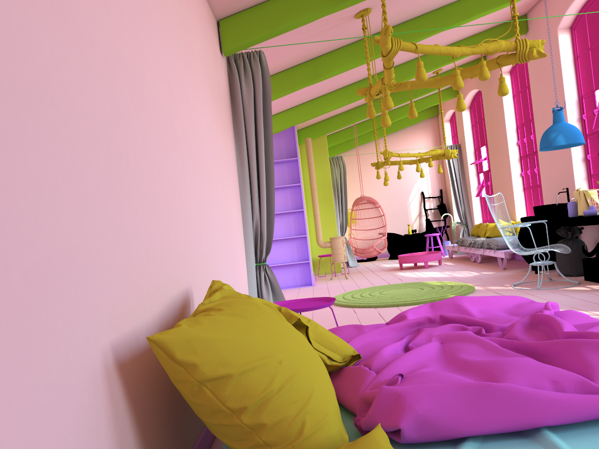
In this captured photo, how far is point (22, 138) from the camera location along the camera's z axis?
1197mm

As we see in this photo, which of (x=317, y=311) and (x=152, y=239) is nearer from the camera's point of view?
(x=152, y=239)

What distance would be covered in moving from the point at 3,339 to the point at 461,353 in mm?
1851

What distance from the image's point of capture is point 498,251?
872cm

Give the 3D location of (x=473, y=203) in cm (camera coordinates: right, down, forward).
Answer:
(418, -66, 1246)

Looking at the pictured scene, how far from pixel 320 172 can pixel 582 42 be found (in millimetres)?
5672

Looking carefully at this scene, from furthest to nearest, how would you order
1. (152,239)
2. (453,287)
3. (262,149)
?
(453,287)
(262,149)
(152,239)

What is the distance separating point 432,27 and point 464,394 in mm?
5748

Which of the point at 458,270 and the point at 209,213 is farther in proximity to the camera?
the point at 458,270

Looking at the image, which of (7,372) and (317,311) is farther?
(317,311)

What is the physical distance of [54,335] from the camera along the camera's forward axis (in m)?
1.24

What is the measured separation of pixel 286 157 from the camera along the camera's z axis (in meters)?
9.62

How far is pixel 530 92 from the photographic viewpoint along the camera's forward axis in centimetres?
914

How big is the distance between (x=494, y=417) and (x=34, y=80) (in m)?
1.72

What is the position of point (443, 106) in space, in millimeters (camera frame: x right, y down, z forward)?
(3890, -3355, 14051)

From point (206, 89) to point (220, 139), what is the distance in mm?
451

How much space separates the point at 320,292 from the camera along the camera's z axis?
27.4 feet

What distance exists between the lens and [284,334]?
1901 mm

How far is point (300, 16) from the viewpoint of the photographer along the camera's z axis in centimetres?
453

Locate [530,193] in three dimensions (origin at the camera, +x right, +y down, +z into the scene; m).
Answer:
(4.29, -0.68, 9.64)

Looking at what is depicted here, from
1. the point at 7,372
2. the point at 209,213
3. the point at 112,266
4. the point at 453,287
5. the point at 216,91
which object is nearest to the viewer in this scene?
the point at 7,372

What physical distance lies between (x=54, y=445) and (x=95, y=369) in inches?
10.8

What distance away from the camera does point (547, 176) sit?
840cm
